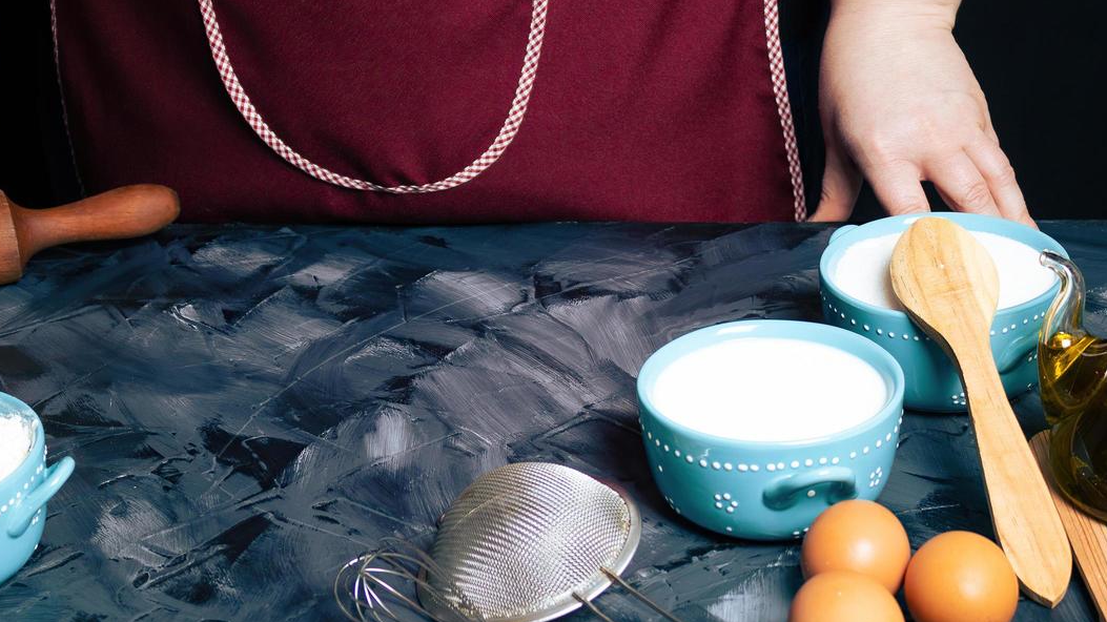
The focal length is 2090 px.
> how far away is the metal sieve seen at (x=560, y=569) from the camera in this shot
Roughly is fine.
35in
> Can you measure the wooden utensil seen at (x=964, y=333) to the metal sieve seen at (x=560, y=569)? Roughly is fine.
9in
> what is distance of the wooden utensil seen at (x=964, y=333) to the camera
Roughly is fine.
38in
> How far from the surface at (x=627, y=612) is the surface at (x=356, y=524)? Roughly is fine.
5in
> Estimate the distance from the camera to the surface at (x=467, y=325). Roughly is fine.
44in
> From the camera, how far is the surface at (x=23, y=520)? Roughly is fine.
35in
